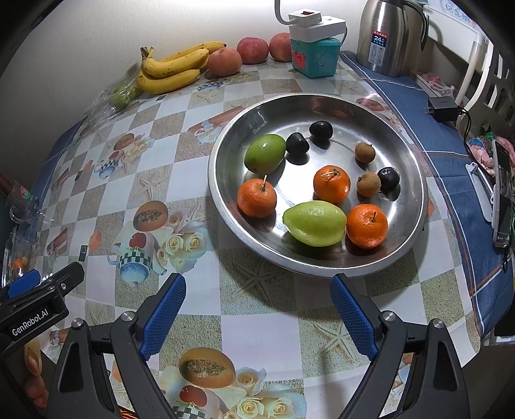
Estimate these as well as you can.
(1) Does the tangerine at 256,194 measure wider than 0.02 metres across? Answer yes or no.
Solution: yes
(2) closest to cam between the steel bowl at 283,115 and the orange at 367,223?
Solution: orange
(3) Report the depth value at the green fruit at 317,223. Answer in meters. Just the number.
Solution: 0.150
(4) Estimate depth: the tangerine at 256,194. Answer in meters. Just the number.
Solution: 0.171
(5) What's the spatial distance between the steel bowl at 283,115 and the green fruit at 317,223? Answer in meters. Just the number.
Solution: 0.168
